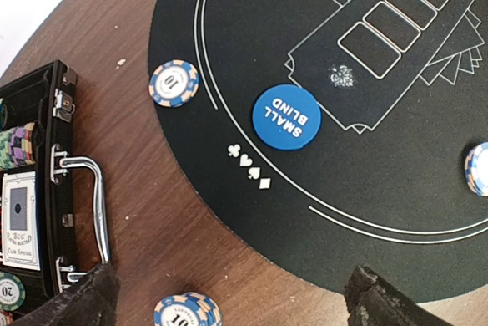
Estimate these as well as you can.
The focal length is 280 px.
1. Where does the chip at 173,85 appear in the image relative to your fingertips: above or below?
The chip at 173,85 appears above the fingertips in the image.
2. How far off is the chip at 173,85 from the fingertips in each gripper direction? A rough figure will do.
The move is 2 inches to the left, 1 inch up and 6 inches forward.
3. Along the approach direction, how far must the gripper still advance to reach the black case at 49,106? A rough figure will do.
The black case is 6 inches ahead.
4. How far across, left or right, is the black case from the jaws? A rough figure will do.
Around 6 inches to the left.
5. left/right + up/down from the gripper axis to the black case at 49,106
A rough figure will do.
The alignment correction needed for the black case at 49,106 in the gripper's frame is 6 inches to the left and 1 inch up.
